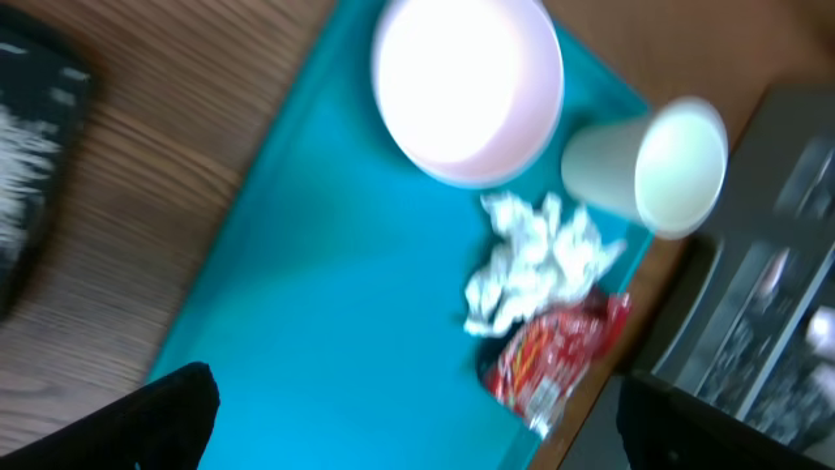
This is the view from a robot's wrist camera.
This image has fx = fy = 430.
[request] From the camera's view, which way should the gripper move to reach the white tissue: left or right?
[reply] right
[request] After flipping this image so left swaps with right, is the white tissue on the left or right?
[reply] left
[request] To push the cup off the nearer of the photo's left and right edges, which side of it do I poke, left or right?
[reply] left
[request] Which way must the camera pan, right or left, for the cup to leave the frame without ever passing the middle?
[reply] left
